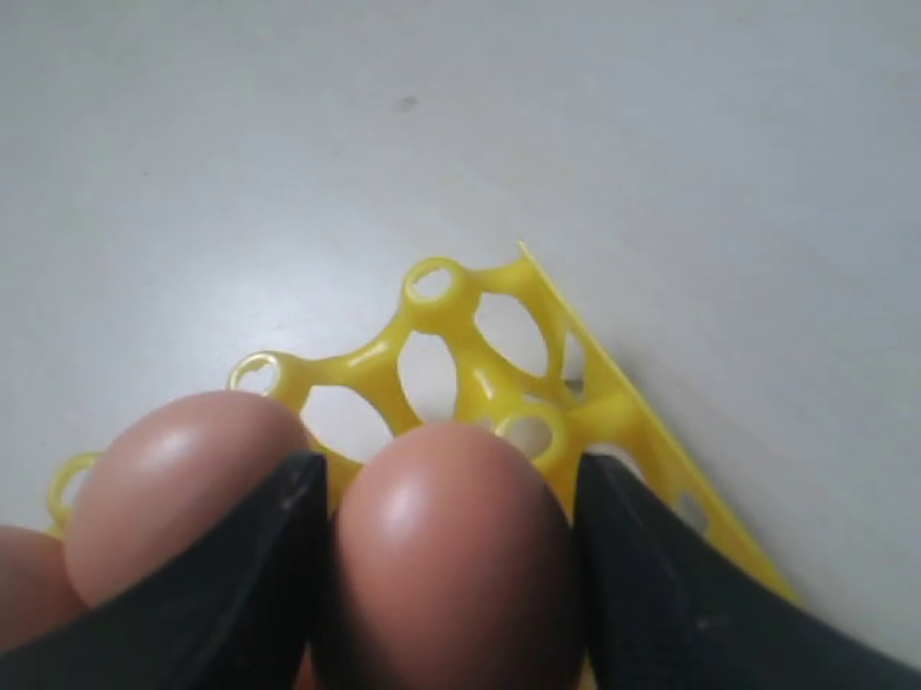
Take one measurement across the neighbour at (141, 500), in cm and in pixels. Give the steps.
Actual span: about 4.9 cm
Edges: (66, 564), (265, 398)
Span in the image = sqrt((265 - 66)^2 + (564 - 398)^2) = 259 px
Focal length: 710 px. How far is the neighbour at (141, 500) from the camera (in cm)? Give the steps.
Distance = focal length * actual span / span in the image = 710 * 4.9 / 259 = 13.4 cm
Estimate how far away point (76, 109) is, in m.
0.335
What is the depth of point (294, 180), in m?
0.273
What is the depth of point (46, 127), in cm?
33.4
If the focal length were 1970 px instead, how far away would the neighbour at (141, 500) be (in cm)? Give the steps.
Distance = focal length * actual span / span in the image = 1970 * 4.9 / 259 = 37.3 cm
